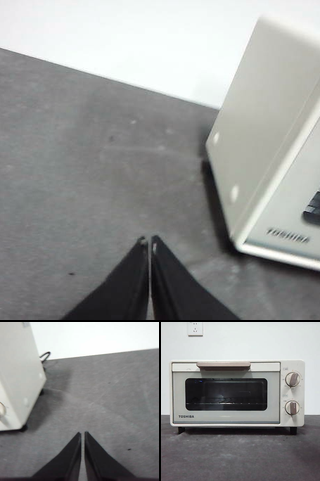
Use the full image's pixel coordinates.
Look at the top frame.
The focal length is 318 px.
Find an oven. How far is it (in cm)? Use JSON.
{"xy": [285, 148], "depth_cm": 24.4}
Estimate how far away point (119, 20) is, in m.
0.620
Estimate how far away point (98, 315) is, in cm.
7.1
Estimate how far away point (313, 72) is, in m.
0.231
